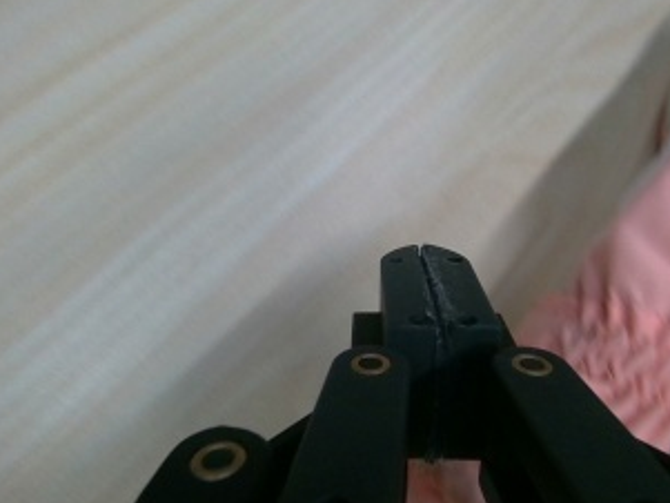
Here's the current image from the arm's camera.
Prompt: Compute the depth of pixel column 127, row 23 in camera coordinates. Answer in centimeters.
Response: about 16.2 cm

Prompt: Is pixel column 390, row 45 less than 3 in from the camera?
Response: no

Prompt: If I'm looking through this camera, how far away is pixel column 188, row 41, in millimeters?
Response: about 161 mm

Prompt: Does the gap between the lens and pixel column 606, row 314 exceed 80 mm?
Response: yes

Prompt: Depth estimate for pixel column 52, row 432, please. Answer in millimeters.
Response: about 126 mm

